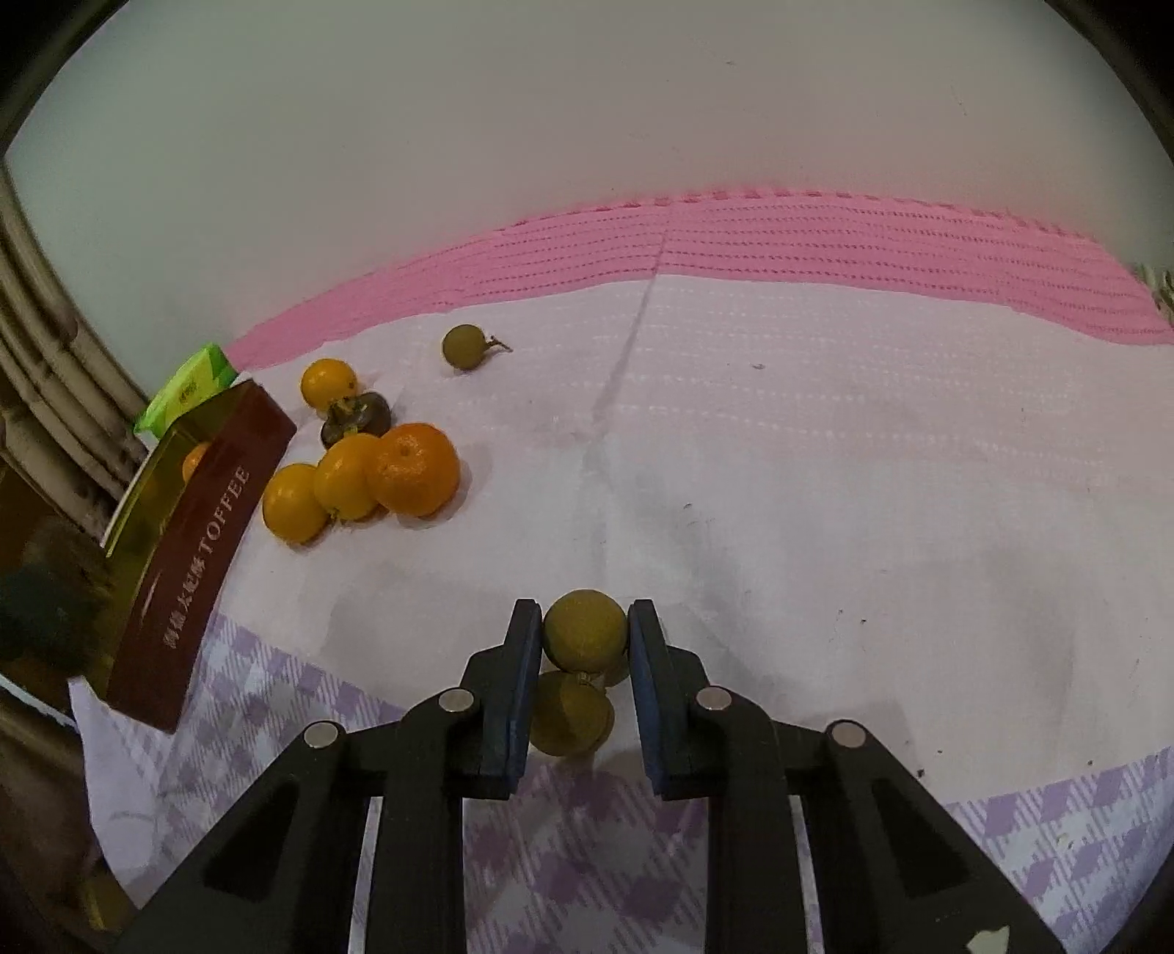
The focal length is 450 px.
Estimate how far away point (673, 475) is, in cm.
15.6
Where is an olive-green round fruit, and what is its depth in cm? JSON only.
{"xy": [585, 627], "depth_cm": 10.4}
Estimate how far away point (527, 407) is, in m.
0.205
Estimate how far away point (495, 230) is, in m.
0.383
